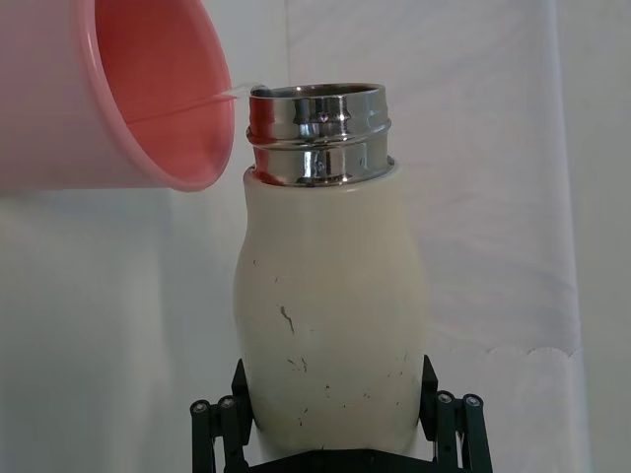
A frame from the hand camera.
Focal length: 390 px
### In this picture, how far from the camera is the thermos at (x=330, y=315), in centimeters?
Roughly 11.1 cm

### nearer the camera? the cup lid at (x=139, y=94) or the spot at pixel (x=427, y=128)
The cup lid at (x=139, y=94)

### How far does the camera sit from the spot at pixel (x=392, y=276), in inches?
Roughly 4.5 in

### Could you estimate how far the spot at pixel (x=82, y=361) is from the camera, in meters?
Roughly 0.168 m

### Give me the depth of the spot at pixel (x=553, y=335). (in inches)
Roughly 15.3 in

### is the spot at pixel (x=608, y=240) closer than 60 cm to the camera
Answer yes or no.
Yes

